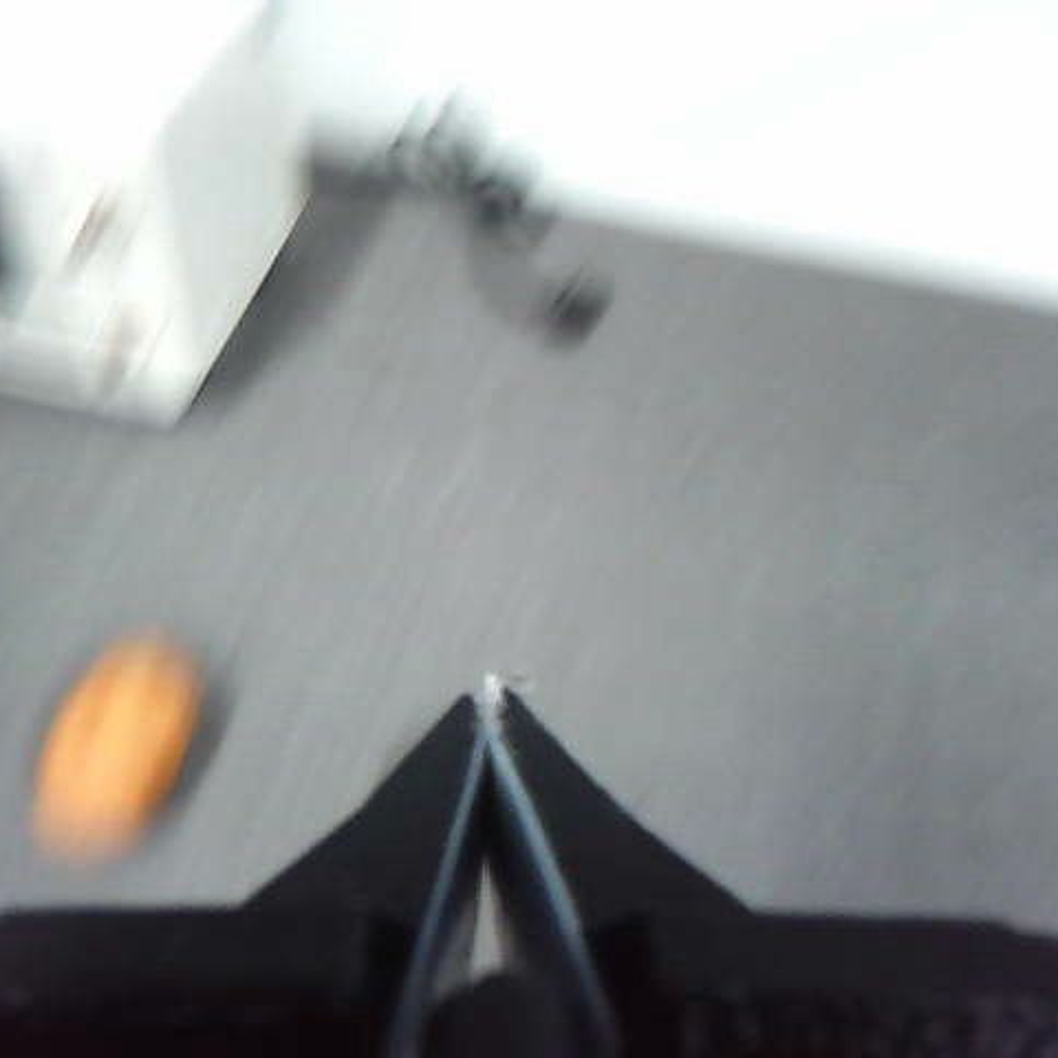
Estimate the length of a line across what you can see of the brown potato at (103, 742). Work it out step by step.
True size ≈ 6.0 cm
Opposite edges: (56, 721), (174, 775)
Size in pixels = √((174 − 56)² + (775 − 721)²) = 130 px
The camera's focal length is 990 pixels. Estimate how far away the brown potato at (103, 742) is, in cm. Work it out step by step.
Distance from the camera = focal length × true size / size in pixels = 990 × 6.0 / 130 = 45.7 cm
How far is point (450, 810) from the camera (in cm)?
9.6
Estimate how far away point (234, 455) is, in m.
0.649
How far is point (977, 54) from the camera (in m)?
0.693
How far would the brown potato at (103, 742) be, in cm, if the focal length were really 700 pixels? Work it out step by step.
Distance from the camera = focal length × true size / size in pixels = 700 × 6.0 / 130 = 32.3 cm
